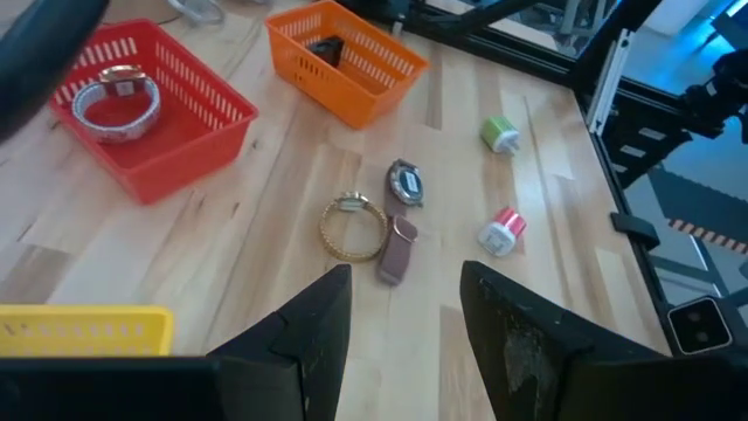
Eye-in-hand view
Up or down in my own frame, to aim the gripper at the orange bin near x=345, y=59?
Up.
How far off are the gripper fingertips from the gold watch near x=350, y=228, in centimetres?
22.5 cm.
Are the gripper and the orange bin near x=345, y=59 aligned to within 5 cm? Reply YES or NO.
NO.
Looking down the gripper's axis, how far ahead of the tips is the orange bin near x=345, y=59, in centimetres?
40.7 cm.
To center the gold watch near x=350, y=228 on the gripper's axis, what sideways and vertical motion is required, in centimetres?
3.4 cm left, then 7.0 cm down.
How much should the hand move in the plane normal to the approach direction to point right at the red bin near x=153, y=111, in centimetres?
20.0 cm left, then 2.8 cm up.
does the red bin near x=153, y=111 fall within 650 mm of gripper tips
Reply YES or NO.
YES.
